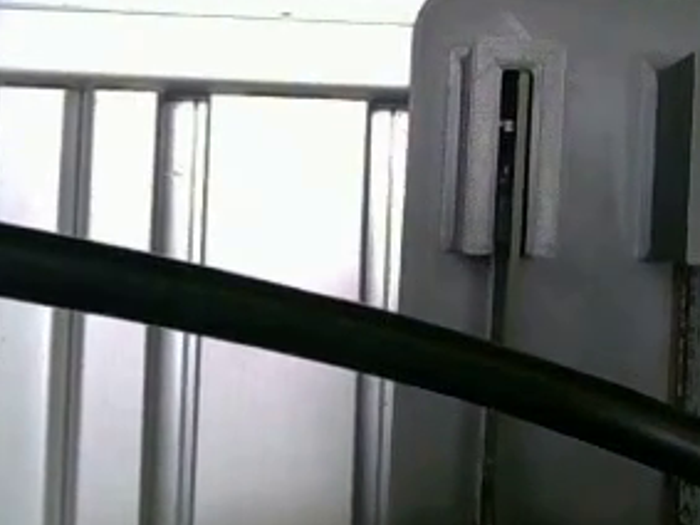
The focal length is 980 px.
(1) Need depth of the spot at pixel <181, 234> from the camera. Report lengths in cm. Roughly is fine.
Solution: 19 cm
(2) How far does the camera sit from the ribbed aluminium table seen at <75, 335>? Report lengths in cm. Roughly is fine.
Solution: 19 cm
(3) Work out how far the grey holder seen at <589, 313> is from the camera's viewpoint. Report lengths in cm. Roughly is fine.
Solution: 18 cm
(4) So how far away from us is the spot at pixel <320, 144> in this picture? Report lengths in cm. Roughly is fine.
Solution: 19 cm
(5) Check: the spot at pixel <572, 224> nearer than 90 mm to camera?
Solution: No
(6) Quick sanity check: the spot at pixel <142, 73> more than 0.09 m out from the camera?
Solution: Yes
